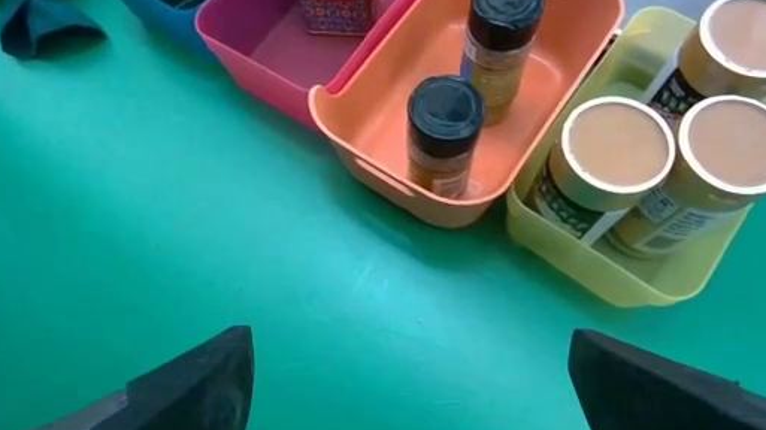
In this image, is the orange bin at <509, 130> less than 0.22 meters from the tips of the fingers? no
